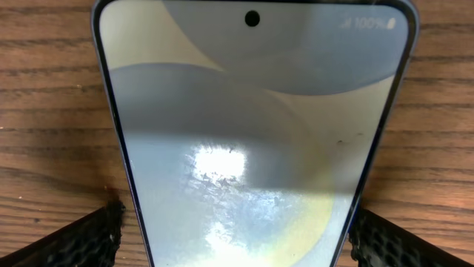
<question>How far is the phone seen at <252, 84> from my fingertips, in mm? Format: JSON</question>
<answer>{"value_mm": 57}</answer>
